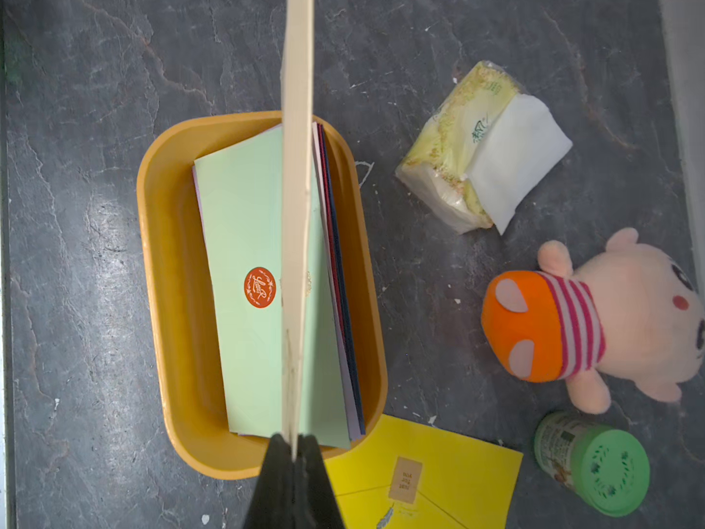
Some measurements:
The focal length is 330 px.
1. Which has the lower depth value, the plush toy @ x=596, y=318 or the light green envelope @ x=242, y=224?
the light green envelope
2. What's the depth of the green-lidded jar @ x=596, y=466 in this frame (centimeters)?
32.3 cm
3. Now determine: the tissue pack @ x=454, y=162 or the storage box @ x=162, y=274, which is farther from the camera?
the tissue pack
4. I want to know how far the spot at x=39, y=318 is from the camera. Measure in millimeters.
239 mm
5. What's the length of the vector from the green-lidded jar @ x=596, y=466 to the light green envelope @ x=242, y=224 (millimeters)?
362 mm
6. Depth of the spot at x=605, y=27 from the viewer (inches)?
16.8 in
